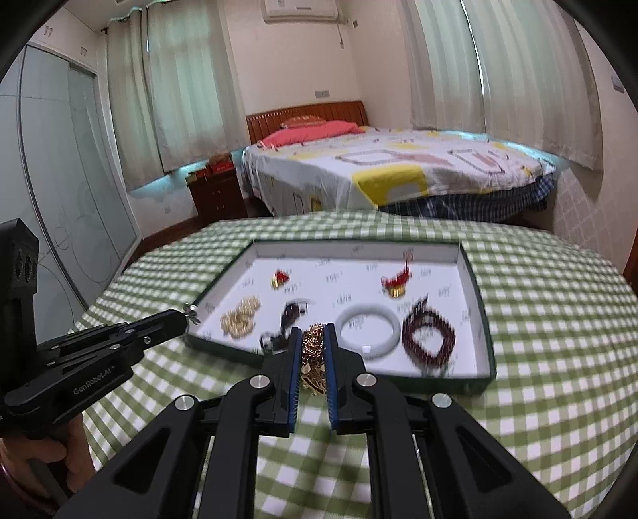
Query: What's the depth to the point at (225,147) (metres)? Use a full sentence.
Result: The camera sees the point at (225,147) at a depth of 2.083 metres.
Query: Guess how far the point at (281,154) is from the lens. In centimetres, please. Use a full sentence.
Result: The camera sees the point at (281,154) at a depth of 129.1 centimetres.
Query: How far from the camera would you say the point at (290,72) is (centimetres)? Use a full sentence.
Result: In camera coordinates, the point at (290,72) has a depth of 197.1 centimetres.
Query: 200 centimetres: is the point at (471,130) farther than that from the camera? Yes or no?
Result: no
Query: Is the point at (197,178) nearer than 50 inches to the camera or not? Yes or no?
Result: no
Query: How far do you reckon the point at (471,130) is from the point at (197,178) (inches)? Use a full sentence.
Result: The Euclidean distance from the point at (471,130) to the point at (197,178) measures 88.3 inches.
